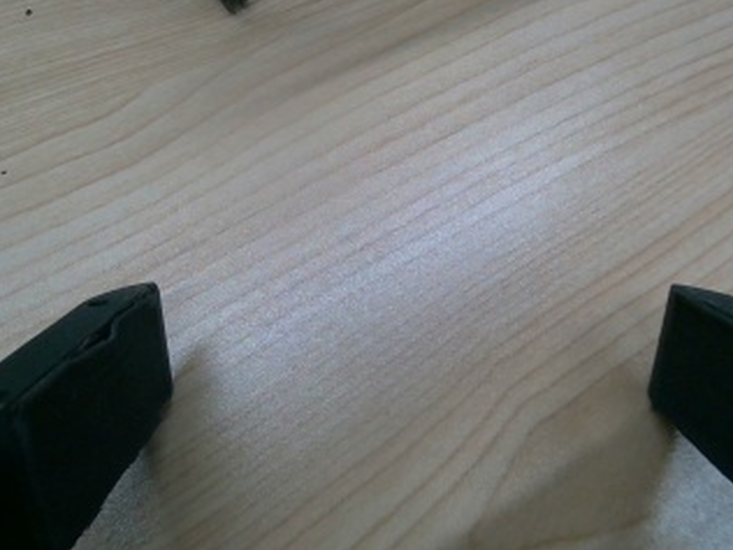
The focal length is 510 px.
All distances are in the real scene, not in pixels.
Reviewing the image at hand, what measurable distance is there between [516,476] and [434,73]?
10.1cm

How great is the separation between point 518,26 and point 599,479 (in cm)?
12.0

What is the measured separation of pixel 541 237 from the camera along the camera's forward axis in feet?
0.370

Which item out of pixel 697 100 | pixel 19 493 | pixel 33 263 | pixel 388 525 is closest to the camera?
pixel 19 493

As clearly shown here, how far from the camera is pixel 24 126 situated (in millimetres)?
125

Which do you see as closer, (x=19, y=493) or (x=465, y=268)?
(x=19, y=493)

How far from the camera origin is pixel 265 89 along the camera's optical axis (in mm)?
132

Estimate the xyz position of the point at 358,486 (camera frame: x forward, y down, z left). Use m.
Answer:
(0.090, 0.038, 0.002)

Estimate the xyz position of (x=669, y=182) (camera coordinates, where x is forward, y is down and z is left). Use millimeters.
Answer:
(120, -22, -72)

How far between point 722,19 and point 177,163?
0.158 metres

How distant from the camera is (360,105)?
0.424 ft

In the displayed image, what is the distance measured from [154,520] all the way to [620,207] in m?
0.116

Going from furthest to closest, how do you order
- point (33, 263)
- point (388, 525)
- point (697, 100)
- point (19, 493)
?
point (697, 100) → point (33, 263) → point (388, 525) → point (19, 493)

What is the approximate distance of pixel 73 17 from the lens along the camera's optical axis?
5.64 inches

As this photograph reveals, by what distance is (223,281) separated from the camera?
0.107 m

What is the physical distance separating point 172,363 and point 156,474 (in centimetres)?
2.1

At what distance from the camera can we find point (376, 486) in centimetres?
9.0

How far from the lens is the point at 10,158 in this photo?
0.120 metres

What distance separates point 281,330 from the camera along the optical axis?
0.102m

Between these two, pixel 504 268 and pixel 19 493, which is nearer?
pixel 19 493

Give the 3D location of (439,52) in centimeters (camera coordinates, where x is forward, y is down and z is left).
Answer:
(13.8, -6.1, -2.0)

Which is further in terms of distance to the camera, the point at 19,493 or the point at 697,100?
the point at 697,100

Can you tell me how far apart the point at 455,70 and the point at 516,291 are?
6.5 cm
